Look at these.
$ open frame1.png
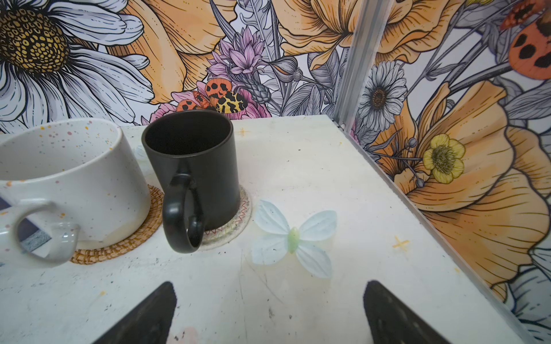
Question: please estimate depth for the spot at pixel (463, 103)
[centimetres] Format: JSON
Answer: {"result_cm": 24.6}

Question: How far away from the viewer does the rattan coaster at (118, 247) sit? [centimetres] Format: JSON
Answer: {"result_cm": 20.1}

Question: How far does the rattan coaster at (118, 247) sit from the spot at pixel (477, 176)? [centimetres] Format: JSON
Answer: {"result_cm": 42.4}

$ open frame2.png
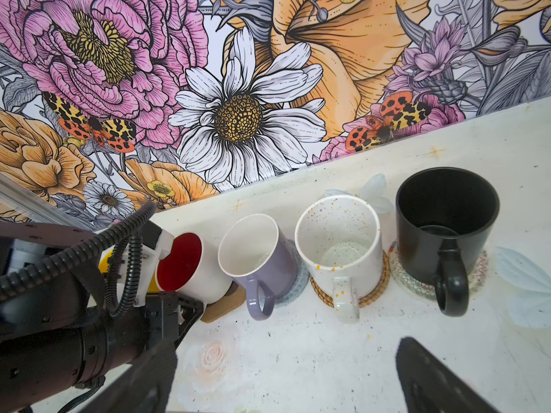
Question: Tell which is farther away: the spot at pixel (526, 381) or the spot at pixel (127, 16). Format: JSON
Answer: {"result": "spot at pixel (127, 16)"}

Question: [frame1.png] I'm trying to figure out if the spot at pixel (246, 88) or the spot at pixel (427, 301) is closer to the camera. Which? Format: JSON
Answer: {"result": "spot at pixel (427, 301)"}

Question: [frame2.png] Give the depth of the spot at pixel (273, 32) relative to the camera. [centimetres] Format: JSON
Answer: {"result_cm": 35.2}

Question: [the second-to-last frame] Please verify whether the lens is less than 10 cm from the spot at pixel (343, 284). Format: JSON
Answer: {"result": false}

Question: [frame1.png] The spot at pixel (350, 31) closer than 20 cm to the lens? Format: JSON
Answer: {"result": false}

